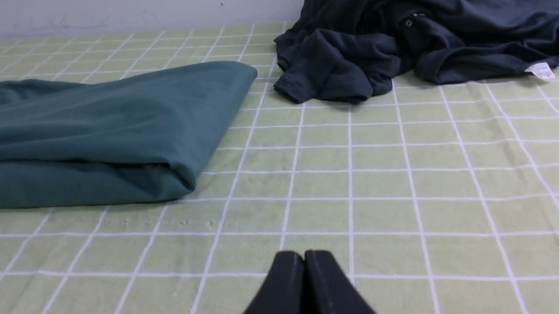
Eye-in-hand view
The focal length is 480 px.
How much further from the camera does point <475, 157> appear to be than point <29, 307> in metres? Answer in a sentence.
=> Point <475, 157> is farther by 0.091 metres.
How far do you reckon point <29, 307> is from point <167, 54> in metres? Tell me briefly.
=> approx 0.433 metres
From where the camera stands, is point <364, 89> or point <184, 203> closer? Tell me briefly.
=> Looks like point <184, 203>.
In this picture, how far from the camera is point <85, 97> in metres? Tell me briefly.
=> About 0.482 metres.
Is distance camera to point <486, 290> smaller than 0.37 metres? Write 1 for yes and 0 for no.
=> 1
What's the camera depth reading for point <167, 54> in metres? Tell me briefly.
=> Around 0.674 metres.
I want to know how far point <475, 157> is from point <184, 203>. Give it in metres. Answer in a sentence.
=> I'd say 0.243 metres.
